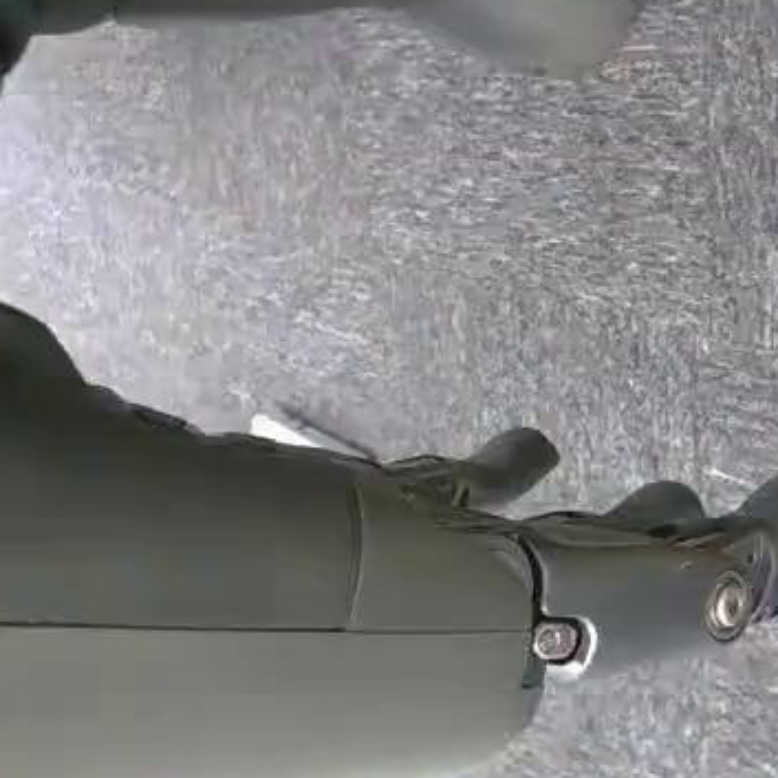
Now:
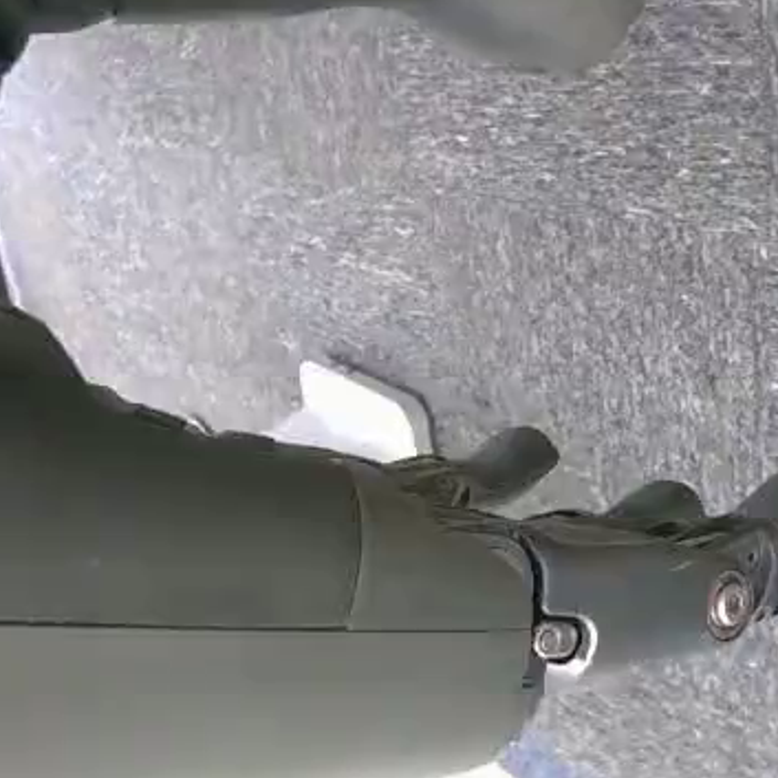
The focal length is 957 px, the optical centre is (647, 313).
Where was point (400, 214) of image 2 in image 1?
[357, 279]
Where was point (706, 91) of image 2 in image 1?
[655, 193]
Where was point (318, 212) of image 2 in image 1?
[275, 270]
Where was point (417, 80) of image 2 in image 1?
[379, 154]
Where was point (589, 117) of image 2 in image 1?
[545, 206]
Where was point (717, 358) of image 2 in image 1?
[659, 441]
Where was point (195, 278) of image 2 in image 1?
[147, 322]
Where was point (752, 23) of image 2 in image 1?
[700, 135]
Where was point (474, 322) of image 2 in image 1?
[427, 388]
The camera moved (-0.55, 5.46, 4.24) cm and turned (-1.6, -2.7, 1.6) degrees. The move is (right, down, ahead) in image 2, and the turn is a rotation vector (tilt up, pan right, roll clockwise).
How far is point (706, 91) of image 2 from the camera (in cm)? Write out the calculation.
In image 1: (655, 193)
Lens distortion: small
Corrected for the turn = (655, 193) rotated by (1.6, 2.7, -1.6) degrees = (697, 165)
Shift in y = 165 − 91 = 74 px
Pixels from centre = 165 − 313 = -148 px
Depth = (focal length × move down − pixels from centre × move ahead) ÷ shift = (957 × 5.46 − (-148) × 4.24) ÷ 74 = (5225.22 − (-627.52)) ÷ 74 = 5852.74 ÷ 74 = 79.1 cm
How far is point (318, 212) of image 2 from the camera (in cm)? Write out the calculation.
In image 1: (275, 270)
Lens distortion: small
Corrected for the turn = (275, 270) rotated by (1.6, 2.7, -1.6) degrees = (324, 254)
Shift in y = 254 − 212 = 42 px
Pixels from centre = 254 − 313 = -59 px
Depth = (focal length × move down − pixels from centre × move ahead) ÷ shift = (957 × 5.46 − (-59) × 4.24) ÷ 42 = (5225.22 − (-250.16)) ÷ 42 = 5475.38 ÷ 42 = 130.4 cm
